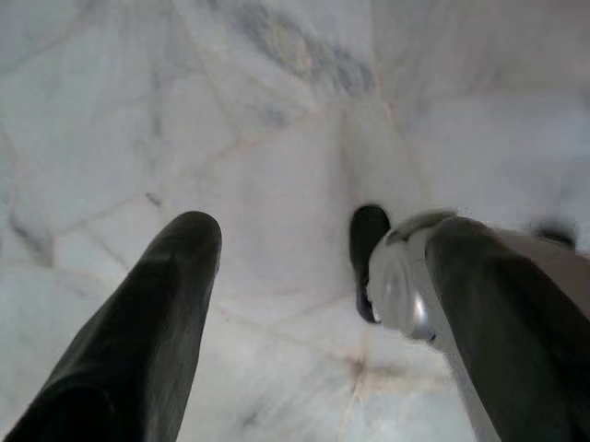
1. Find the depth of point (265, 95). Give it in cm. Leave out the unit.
64.0
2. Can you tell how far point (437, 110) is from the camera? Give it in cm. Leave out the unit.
62.0
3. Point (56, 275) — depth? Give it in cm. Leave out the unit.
68.6
